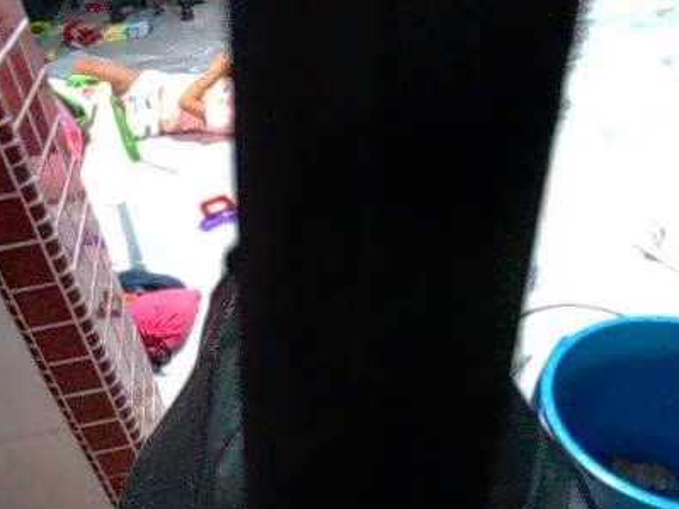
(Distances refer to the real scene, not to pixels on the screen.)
### So how far is the spot at pixel [31, 406] from the spot at pixel [130, 394]? Reply in plain English.
My estimate is 108 mm.

### Which is the more distant of the spot at pixel [351, 154] and the spot at pixel [676, 334]? Reply in plain English.
The spot at pixel [676, 334] is deeper.

### depth of the spot at pixel [16, 290]
Reply in plain English.
Roughly 638 mm.

### At what distance from the camera does the spot at pixel [55, 467] appear? Reply in plain English.
The camera is 790 mm from the spot at pixel [55, 467].

### What's the distance from my viewpoint to the spot at pixel [130, 394]? Reply in plain English.
Depth: 775 mm.

### At what distance from the camera does the spot at pixel [74, 322] appear? Reply in plain English.
Roughly 669 mm from the viewpoint.

